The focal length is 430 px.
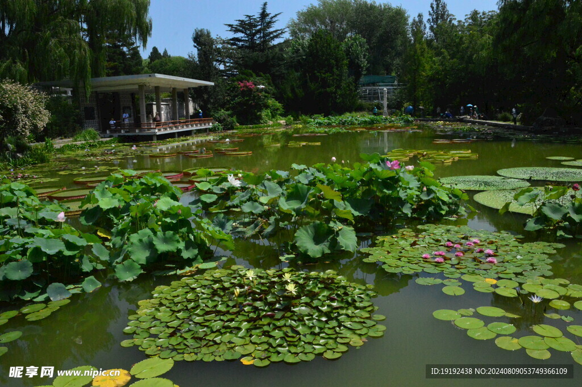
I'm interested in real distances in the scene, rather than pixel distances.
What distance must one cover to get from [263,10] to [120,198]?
35.3m

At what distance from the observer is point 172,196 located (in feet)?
15.5

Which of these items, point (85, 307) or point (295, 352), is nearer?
point (295, 352)

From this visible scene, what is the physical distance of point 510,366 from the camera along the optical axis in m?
2.27

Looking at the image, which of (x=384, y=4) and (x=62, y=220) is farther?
(x=384, y=4)

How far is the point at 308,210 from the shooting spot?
4051 mm

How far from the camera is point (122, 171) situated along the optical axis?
530 cm

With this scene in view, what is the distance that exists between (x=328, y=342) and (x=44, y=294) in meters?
2.24

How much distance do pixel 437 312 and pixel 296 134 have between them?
16.3m

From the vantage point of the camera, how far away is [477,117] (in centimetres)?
2347

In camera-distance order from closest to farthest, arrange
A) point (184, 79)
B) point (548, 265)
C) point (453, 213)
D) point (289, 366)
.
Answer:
point (289, 366) → point (548, 265) → point (453, 213) → point (184, 79)

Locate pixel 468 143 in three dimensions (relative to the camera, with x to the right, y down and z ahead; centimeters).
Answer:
(529, -149, 1291)

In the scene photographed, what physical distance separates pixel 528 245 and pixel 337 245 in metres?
1.73

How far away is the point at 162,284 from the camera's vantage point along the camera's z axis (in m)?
3.52

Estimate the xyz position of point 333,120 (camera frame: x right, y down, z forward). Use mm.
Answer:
(2500, -4271, 25188)

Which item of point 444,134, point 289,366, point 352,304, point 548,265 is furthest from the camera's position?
point 444,134

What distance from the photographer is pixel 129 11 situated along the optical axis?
17.3 metres

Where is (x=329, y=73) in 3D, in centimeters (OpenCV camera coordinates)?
(272, -839, 3027)

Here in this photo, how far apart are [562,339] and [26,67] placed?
58.2 ft

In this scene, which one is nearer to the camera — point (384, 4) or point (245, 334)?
point (245, 334)

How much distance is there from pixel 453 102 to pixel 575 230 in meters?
24.6

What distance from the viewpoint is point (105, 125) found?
20.2 meters

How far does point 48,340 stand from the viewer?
2771 millimetres
